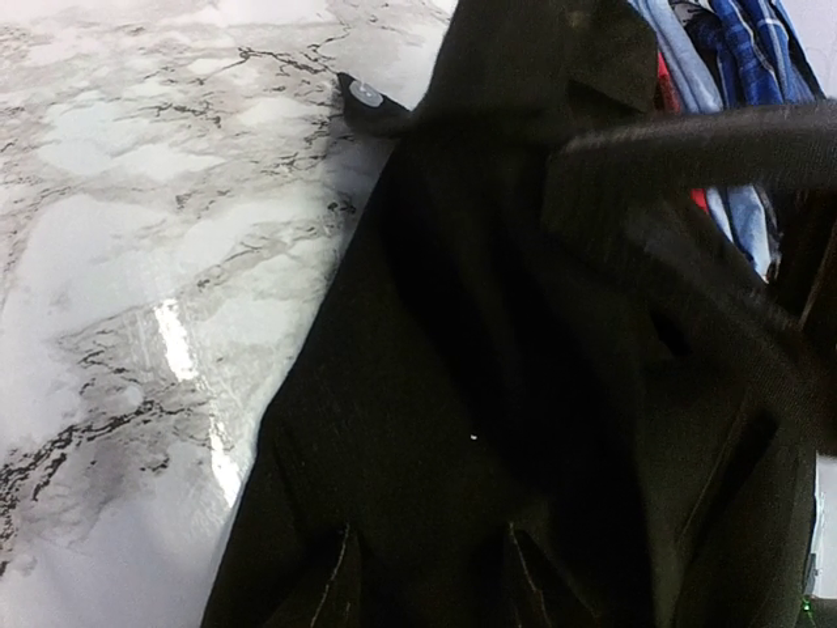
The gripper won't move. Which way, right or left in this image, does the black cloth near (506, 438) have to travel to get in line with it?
left
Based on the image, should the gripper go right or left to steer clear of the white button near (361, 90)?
right
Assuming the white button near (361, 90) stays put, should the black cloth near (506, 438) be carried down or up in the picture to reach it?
up
